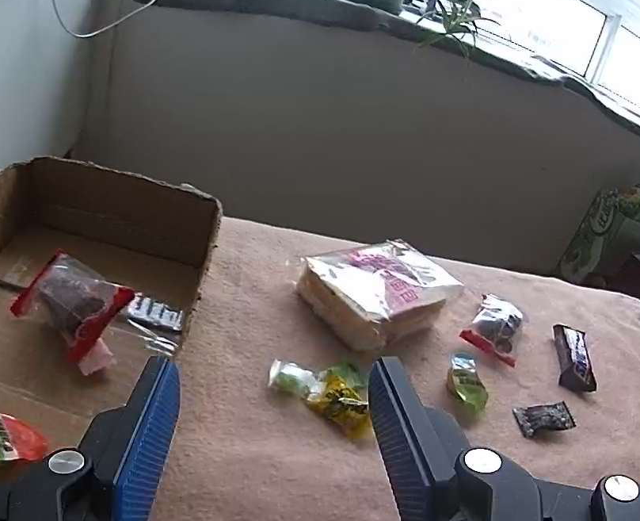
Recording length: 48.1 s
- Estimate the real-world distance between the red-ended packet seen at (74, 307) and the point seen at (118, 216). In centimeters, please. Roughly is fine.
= 12
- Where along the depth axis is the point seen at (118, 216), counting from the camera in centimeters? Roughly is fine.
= 35
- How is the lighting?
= Daylight comes from a bright, overexposed window, while the wall below it is in shadow.
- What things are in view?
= An open box, several wrapped sweets and packets, a wrapped bread-like item, a cloth, a plant by a window and gripper jaws are in view.
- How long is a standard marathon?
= About 42.2 kilometres
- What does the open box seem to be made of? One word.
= Cardboard
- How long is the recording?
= The recording is 48.1 seconds long.
